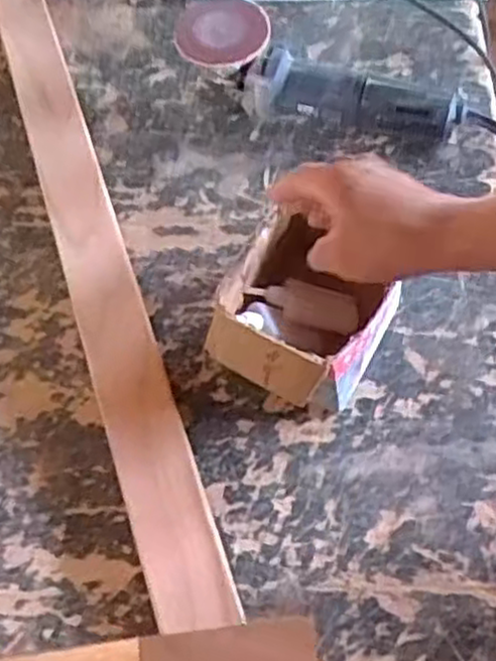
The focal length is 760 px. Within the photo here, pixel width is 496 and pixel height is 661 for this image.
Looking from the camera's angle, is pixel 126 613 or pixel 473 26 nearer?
pixel 126 613

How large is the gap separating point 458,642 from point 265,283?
1.027 feet

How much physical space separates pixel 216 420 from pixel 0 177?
0.351m

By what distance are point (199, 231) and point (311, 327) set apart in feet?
0.570

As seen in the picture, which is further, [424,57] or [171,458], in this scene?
[424,57]

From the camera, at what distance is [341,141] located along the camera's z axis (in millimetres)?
762

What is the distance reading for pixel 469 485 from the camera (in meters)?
0.608

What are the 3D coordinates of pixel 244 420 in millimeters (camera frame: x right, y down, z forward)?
(-2, 76, 659)

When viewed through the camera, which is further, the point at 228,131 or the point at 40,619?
the point at 228,131

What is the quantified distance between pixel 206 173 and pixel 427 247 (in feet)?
1.200

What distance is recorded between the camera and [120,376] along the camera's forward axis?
2.150ft

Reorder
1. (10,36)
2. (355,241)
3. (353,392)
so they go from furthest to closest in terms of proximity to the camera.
(10,36)
(353,392)
(355,241)

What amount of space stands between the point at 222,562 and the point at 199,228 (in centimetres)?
31.7

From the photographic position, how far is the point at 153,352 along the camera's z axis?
670 mm

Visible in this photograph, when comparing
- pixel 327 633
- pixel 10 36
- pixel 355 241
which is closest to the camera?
pixel 355 241

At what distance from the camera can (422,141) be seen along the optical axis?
2.376ft

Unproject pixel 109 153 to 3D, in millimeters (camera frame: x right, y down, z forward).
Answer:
(-144, -186, 792)

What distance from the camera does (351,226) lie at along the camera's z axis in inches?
18.27

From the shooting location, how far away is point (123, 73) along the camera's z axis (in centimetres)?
84.3

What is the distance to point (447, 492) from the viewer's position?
1.998ft

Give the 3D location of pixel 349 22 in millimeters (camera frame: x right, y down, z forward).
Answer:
(115, -351, 832)

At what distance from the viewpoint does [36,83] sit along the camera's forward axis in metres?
0.808

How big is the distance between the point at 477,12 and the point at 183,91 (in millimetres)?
340
